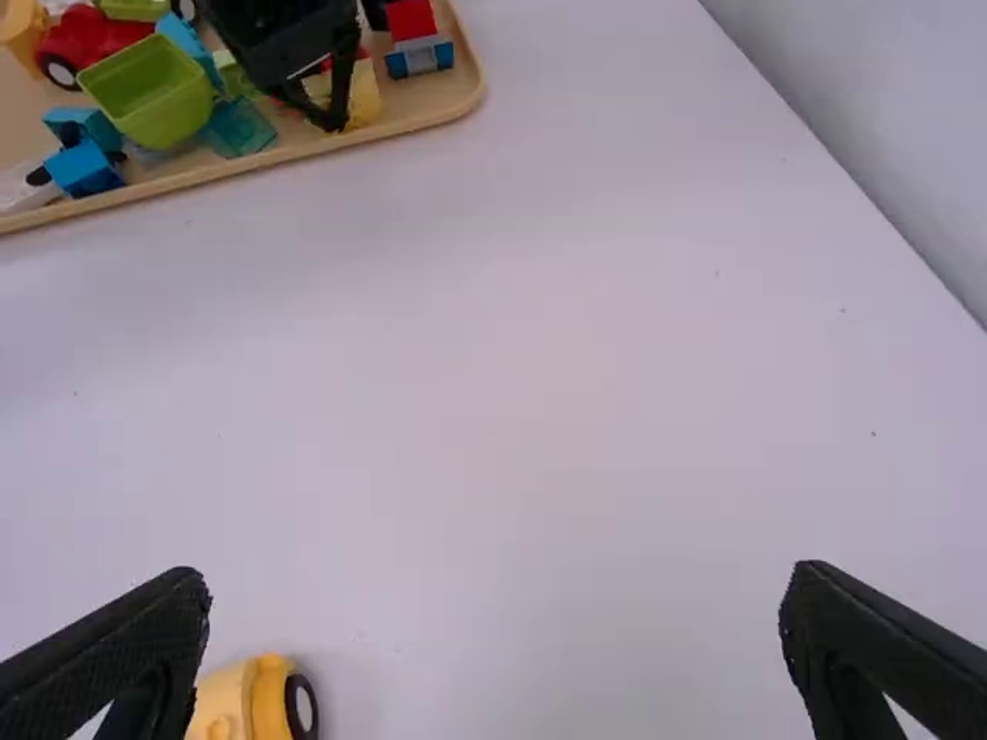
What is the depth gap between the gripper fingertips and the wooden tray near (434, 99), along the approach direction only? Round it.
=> Estimated 39 cm.
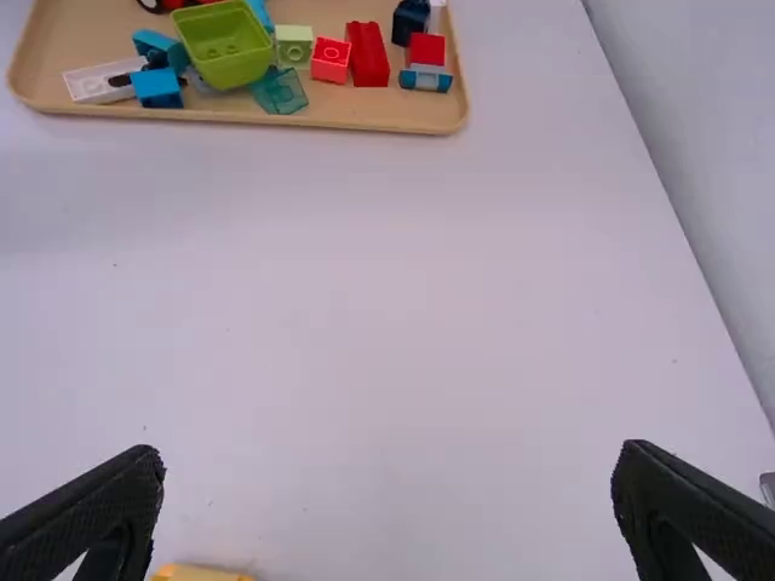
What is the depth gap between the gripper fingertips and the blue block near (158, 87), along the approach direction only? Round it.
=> Estimated 32 cm.
